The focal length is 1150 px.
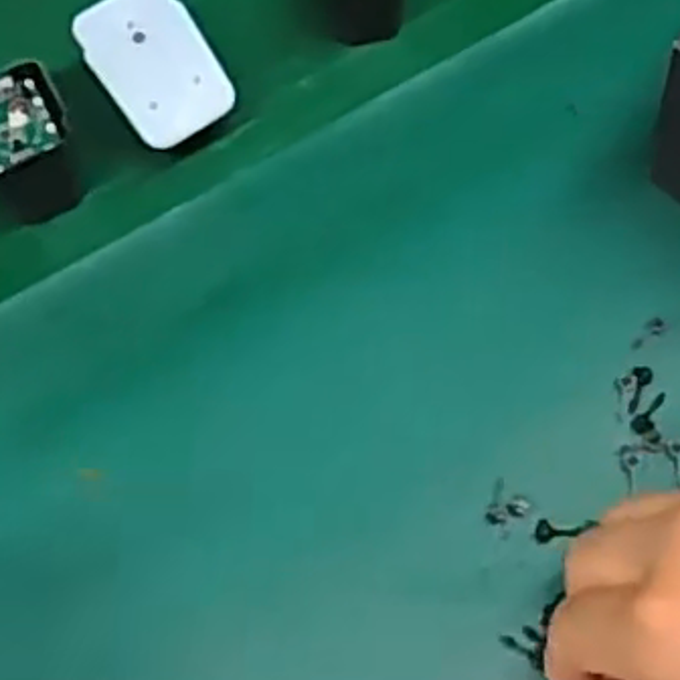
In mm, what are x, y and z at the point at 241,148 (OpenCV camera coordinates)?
(-42, -81, 484)

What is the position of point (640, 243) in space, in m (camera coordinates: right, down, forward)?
(0.115, -0.037, 0.437)

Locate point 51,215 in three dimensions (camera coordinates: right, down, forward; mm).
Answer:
(-118, -52, 477)

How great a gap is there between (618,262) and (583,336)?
3.2cm

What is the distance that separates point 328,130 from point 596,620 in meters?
0.24

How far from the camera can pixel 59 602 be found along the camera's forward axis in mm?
437

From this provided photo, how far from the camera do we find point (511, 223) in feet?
1.50

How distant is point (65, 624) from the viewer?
436 mm

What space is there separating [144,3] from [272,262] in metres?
0.12

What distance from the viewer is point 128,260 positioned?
46.6 cm

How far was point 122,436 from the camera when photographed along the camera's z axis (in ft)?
1.48

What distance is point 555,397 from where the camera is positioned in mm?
433

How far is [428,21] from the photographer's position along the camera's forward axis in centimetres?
50.0

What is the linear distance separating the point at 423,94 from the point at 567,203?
80 mm

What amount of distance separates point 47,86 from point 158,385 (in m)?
0.14

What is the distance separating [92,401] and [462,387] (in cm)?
14.1

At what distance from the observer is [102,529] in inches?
17.51

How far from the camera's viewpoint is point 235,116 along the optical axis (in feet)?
1.60

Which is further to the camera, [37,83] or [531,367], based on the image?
[37,83]
